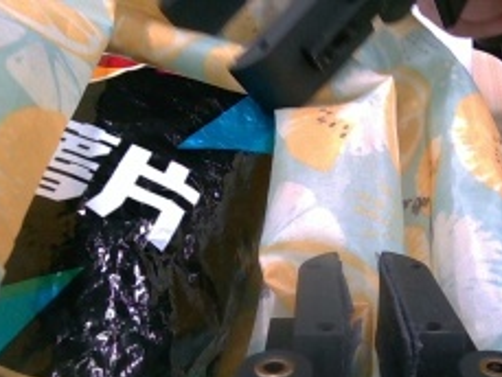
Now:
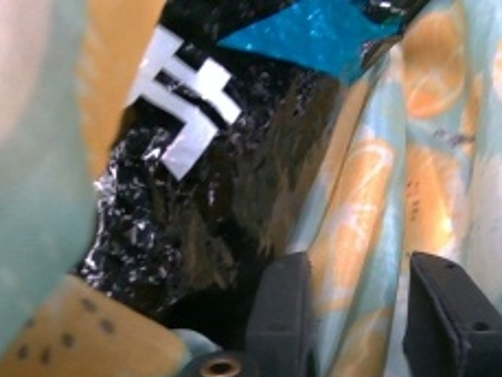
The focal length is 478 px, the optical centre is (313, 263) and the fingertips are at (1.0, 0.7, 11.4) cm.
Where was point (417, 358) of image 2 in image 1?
[384, 364]
